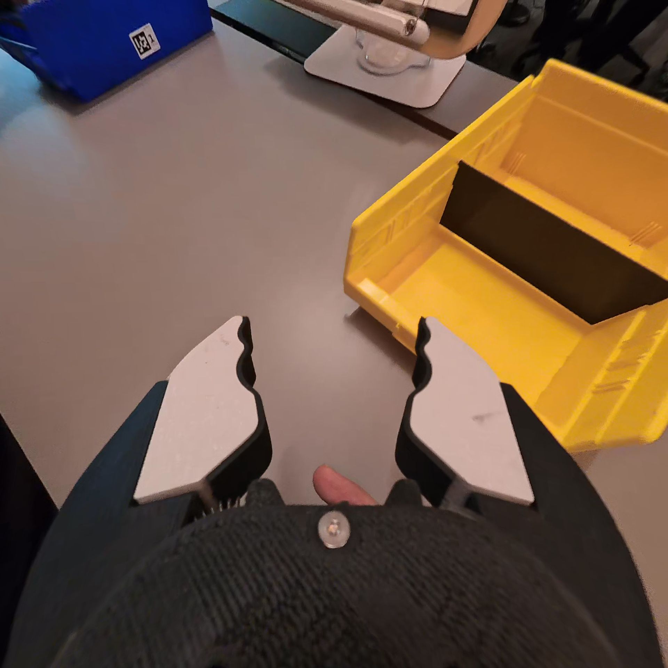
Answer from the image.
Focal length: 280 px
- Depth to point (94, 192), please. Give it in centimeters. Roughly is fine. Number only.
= 36
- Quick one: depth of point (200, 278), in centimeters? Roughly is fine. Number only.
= 31
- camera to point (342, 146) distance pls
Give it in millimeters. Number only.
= 384
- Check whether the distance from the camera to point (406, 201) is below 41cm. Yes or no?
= yes
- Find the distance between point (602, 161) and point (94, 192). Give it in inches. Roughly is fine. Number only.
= 23
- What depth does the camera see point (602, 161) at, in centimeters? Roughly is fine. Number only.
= 29
